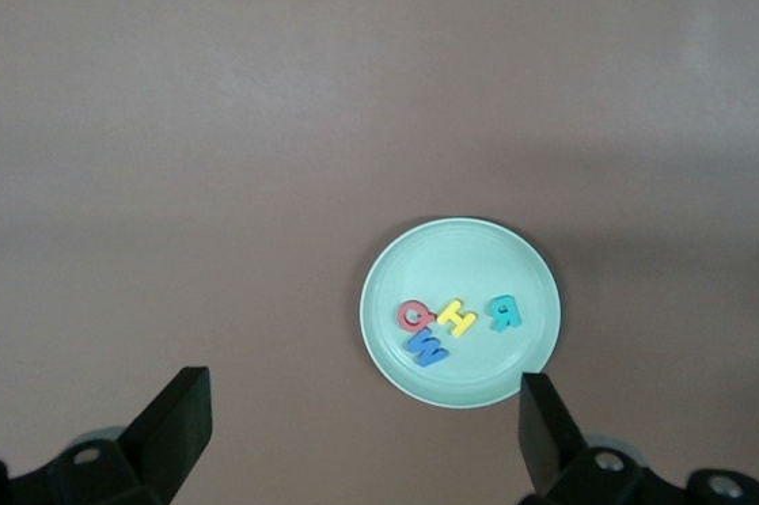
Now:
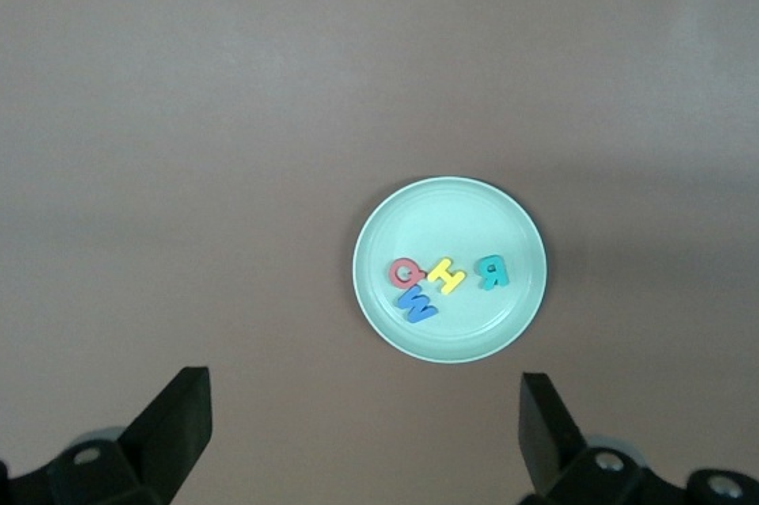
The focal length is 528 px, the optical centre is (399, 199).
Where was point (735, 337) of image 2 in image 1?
[756, 374]
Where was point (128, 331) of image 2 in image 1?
[129, 380]
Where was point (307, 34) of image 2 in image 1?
[308, 73]
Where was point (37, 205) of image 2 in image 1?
[32, 253]
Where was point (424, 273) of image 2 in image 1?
[433, 315]
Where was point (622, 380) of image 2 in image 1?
[640, 421]
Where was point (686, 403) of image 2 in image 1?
[707, 443]
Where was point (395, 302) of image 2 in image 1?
[405, 345]
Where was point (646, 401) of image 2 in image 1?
[666, 441]
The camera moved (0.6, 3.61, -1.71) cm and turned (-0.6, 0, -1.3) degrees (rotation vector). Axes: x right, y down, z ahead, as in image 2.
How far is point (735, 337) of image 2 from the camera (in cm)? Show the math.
In image 1: (756, 374)
Lens distortion: small
Without the rotation = (756, 374) rotated by (0.6, 0, 1.3) degrees = (751, 376)
Shift in y = 376 − 337 = 39 px
Pixels from centre = 376 − 199 = 177 px
Depth = (focal length × move down − pixels from centre × move ahead) ÷ shift = (528 × 3.61 − 177 × (-1.71)) ÷ 39 = (1906.08 − (-302.67)) ÷ 39 = 2208.75 ÷ 39 = 56.6 cm
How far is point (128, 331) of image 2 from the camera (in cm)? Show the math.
In image 1: (129, 380)
Lens distortion: small
Without the rotation = (129, 380) rotated by (0.6, 0, 1.3) degrees = (126, 368)
Shift in y = 368 − 331 = 37 px
Pixels from centre = 368 − 199 = 169 px
Depth = (focal length × move down − pixels from centre × move ahead) ÷ shift = (528 × 3.61 − 169 × (-1.71)) ÷ 37 = (1906.08 − (-288.99)) ÷ 37 = 2195.07 ÷ 37 = 59.3 cm
